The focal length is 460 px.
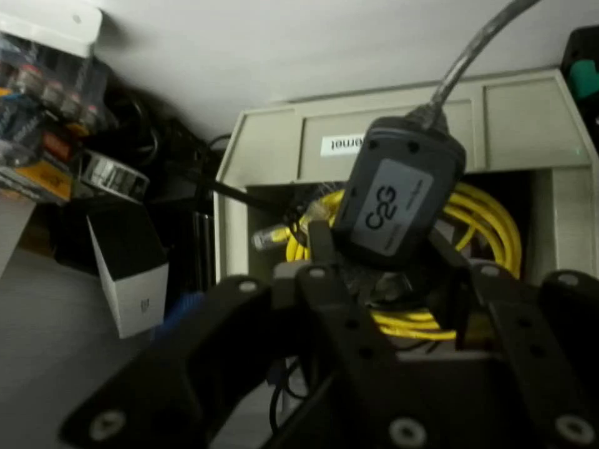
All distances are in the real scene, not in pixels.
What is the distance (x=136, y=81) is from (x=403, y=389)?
13.30 inches

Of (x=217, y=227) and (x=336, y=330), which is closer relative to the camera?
(x=336, y=330)

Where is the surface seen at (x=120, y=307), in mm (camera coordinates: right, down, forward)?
(-154, 71, 394)

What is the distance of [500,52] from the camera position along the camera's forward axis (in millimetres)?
288

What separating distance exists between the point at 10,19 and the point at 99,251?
0.564 ft

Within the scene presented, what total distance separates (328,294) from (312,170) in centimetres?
15.2

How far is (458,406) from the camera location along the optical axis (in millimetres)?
82

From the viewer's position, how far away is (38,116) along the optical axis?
29.6cm

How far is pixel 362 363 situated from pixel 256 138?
216 mm

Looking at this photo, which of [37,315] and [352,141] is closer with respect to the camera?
[352,141]

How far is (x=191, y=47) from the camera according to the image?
0.31 meters

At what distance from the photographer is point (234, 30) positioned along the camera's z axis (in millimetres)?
291

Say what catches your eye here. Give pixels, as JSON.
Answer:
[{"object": "grey cable", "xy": [468, 57]}]

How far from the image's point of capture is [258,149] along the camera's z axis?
10.86 inches

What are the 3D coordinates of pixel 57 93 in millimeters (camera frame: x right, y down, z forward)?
(-155, -84, 295)

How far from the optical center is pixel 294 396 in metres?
0.46

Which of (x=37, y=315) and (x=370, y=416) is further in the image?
(x=37, y=315)

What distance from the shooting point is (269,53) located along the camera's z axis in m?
0.31
